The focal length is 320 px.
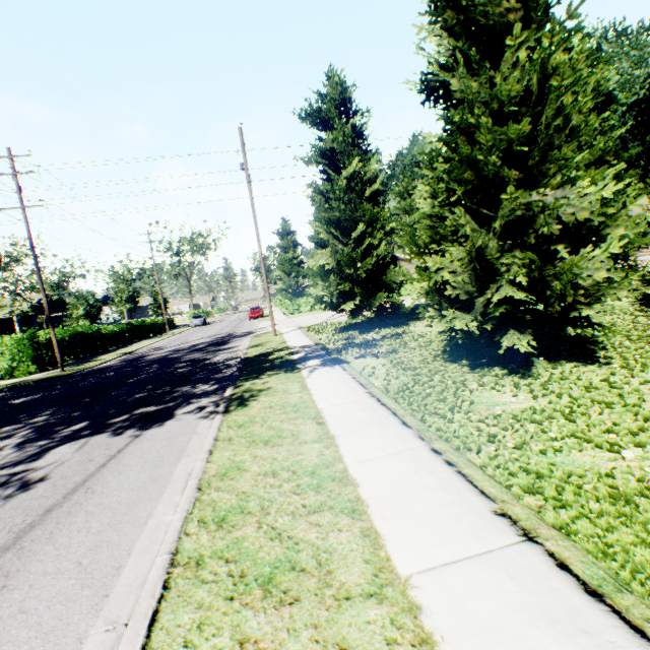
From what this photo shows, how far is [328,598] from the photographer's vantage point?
8.00ft

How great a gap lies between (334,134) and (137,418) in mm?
13178

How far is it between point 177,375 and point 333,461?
33.0 ft

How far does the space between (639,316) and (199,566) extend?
45.6ft

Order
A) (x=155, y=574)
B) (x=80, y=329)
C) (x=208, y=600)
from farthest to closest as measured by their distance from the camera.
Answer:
(x=80, y=329) → (x=155, y=574) → (x=208, y=600)

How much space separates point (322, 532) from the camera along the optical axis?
3113 mm

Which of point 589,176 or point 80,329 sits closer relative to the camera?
point 589,176

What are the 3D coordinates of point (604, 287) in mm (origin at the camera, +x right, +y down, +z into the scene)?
(5532, -733, 6426)

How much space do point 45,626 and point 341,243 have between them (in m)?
15.1

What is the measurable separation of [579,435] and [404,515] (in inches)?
111

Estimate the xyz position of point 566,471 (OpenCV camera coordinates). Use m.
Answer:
(2.64, 1.61, 3.56)

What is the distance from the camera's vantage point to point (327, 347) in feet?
43.7

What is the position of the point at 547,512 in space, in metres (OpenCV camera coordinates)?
(2.05, 1.72, 2.99)

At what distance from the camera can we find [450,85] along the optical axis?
6867 millimetres

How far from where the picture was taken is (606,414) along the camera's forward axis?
469 centimetres

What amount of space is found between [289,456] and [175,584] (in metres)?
2.08

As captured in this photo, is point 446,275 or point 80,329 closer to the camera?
point 446,275

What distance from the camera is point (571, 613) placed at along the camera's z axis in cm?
209

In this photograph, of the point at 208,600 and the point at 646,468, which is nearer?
the point at 208,600

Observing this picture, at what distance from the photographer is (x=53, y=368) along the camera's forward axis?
2155 centimetres

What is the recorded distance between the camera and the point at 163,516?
12.9 feet

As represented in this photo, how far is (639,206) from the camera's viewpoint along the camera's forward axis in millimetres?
5504

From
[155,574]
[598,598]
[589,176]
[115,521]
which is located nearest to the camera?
[598,598]
